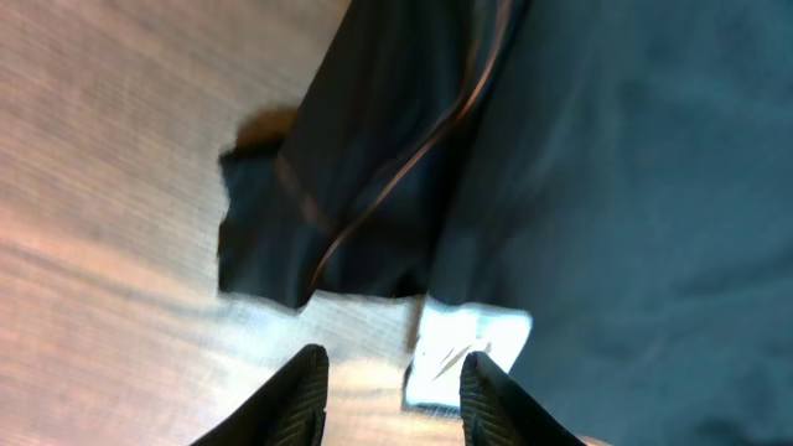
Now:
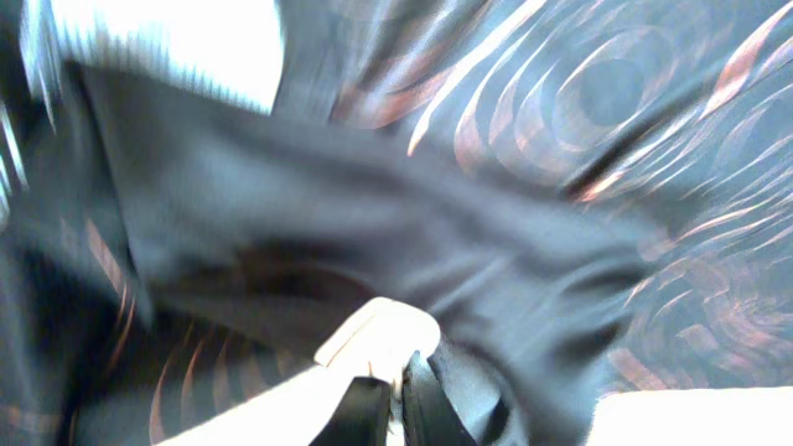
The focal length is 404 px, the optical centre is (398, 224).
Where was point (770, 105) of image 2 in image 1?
out of view
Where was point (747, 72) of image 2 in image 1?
out of view
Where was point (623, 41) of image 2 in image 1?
out of view
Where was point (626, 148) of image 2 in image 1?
out of view
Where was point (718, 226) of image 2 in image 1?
out of view
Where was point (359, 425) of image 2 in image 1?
on the gripper
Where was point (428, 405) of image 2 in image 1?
on the gripper
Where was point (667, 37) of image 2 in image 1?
out of view
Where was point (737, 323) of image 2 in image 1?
out of view
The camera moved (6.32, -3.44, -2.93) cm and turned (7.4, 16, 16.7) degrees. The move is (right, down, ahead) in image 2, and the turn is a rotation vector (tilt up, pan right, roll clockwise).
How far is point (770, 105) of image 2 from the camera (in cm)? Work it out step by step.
Match in image 1: out of view, so can't triangulate
Depth ≈ 19.3 cm
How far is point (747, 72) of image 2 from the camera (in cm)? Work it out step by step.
Match in image 1: out of view, so can't triangulate
Depth ≈ 18.2 cm
